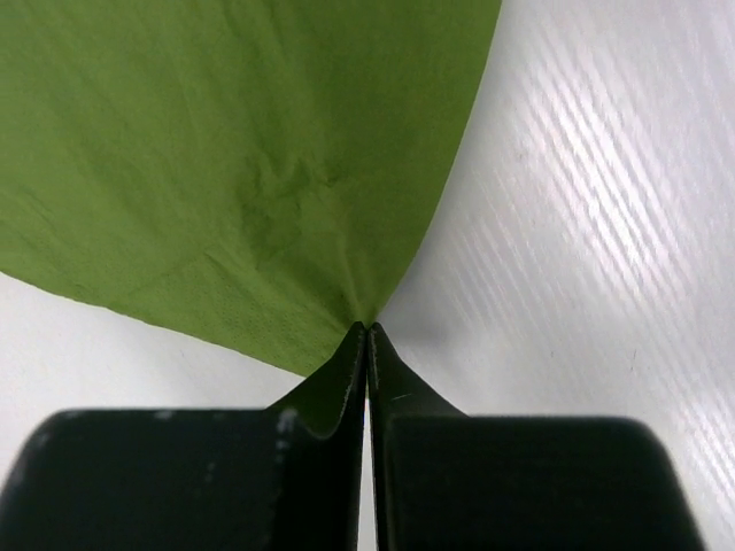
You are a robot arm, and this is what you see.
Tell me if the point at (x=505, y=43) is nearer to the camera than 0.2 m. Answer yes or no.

yes

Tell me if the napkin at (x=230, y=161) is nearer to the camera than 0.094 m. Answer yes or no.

no

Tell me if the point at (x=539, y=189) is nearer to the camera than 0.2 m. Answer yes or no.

yes

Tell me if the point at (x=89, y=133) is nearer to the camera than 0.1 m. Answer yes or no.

no

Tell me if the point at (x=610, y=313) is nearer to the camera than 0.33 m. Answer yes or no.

yes

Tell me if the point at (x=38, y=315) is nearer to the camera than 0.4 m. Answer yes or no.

yes

